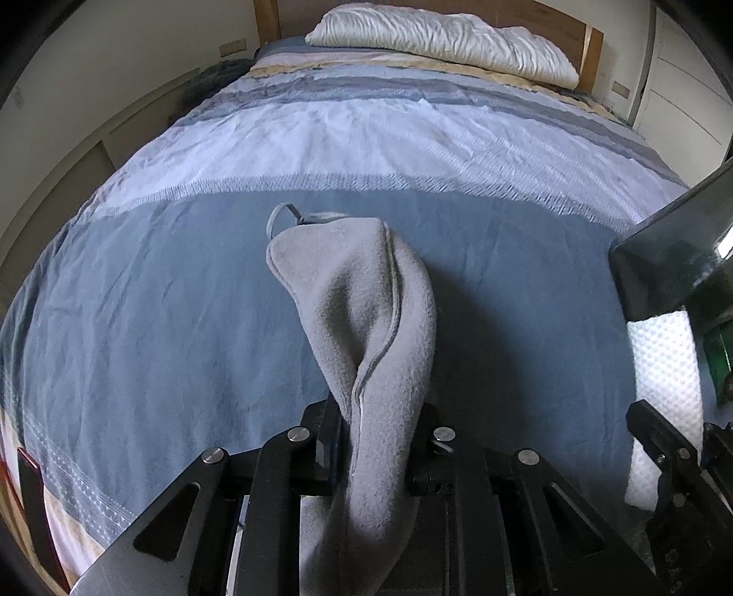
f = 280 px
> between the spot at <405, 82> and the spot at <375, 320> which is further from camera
spot at <405, 82>
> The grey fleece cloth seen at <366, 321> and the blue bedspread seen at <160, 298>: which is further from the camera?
blue bedspread
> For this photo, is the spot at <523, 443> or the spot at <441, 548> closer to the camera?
spot at <441, 548>
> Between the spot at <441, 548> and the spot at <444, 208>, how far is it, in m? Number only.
0.232
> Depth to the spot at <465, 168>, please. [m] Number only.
0.255
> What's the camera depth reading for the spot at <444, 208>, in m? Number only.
0.216
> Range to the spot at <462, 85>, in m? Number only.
0.514
